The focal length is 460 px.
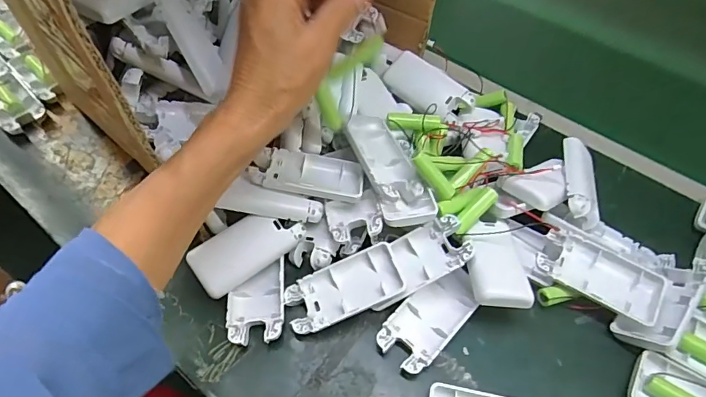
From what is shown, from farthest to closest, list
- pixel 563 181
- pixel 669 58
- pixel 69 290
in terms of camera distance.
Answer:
1. pixel 669 58
2. pixel 563 181
3. pixel 69 290

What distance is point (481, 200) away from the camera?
1.278 ft

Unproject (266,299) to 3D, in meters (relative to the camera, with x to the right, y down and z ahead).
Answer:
(-0.072, 0.084, 0.383)

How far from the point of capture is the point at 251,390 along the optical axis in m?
0.346

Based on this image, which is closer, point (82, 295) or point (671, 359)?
point (82, 295)

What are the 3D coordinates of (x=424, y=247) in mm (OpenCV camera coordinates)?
(60, 41, 388)

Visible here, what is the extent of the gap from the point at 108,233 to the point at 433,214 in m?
0.231

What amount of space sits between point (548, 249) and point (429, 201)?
11.6cm

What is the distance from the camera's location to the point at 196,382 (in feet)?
1.134

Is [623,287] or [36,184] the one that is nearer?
[623,287]

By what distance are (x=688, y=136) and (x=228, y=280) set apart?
0.559 meters

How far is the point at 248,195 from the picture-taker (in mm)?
376

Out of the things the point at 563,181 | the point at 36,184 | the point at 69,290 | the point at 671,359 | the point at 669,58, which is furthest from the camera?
the point at 669,58

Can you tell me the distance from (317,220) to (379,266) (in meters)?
0.065

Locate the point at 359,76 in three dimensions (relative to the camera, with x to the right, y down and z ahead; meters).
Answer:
(0.007, -0.119, 0.451)

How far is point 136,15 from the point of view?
399 millimetres

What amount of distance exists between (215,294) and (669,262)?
381 mm

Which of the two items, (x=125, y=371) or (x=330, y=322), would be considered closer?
(x=125, y=371)

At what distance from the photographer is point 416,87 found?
1.545 feet

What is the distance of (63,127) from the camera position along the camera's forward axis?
1.613ft

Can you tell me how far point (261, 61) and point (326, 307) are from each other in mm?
203

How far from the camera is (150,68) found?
0.379 m

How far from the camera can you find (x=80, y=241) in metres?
0.257
